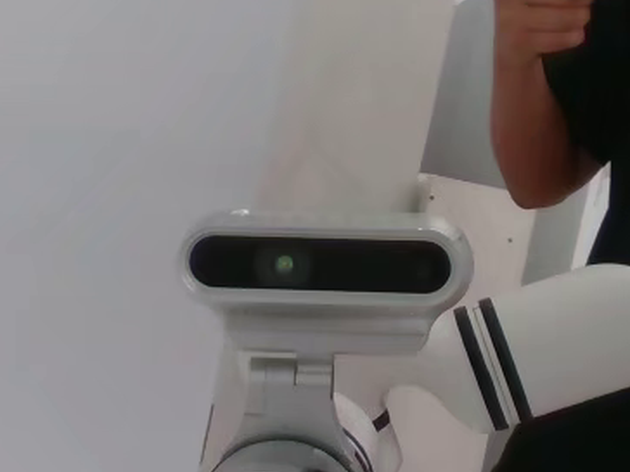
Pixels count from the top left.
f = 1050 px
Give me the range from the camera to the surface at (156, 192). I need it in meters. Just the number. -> 0.631
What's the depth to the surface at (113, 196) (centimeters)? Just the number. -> 62.7
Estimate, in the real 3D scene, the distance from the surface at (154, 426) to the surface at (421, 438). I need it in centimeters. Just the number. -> 87.1
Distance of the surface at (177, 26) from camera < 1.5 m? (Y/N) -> Y
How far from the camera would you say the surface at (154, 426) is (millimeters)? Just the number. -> 657
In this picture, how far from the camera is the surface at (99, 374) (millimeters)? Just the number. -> 643
